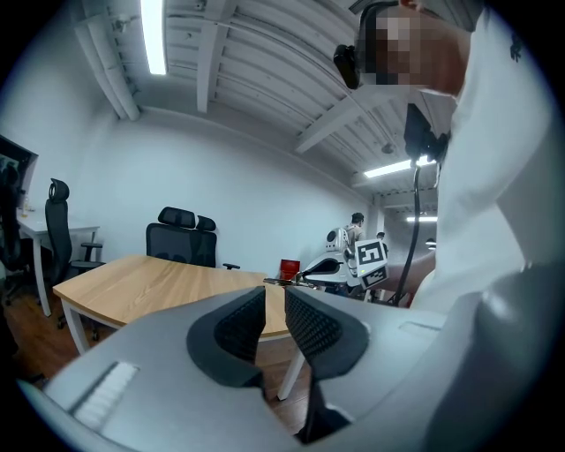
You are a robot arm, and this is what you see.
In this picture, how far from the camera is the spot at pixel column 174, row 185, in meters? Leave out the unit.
1.25
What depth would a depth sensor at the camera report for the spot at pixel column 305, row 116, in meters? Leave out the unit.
1.40
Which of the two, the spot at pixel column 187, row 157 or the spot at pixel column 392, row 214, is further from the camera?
spot at pixel column 392, row 214
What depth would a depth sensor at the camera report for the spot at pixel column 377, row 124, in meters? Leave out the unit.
1.10
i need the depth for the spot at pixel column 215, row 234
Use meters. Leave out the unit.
1.49
